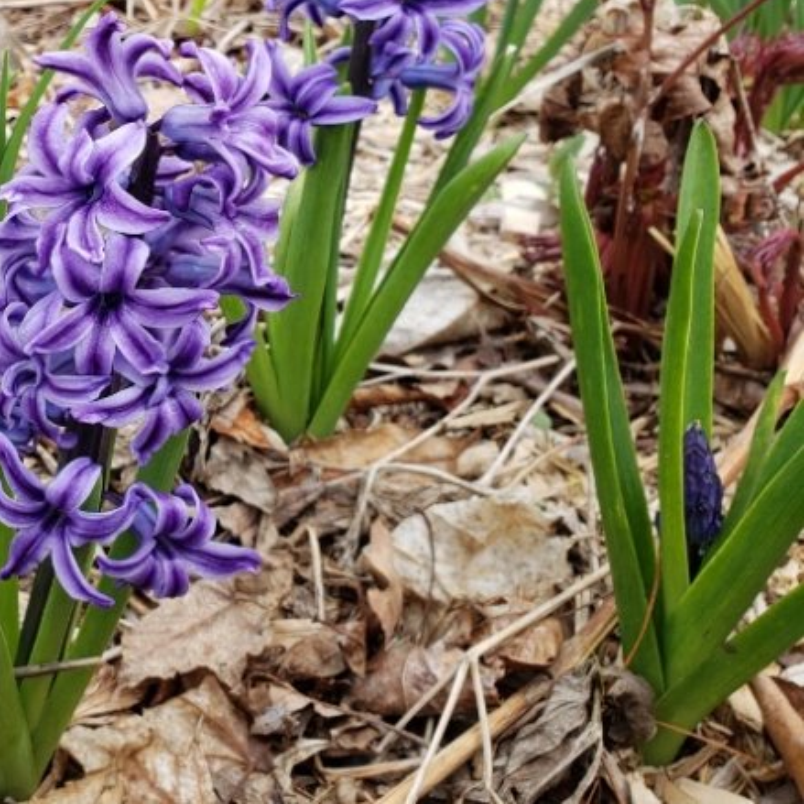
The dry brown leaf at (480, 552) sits 70cm from the camera.
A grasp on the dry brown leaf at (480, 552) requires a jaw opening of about 4cm.
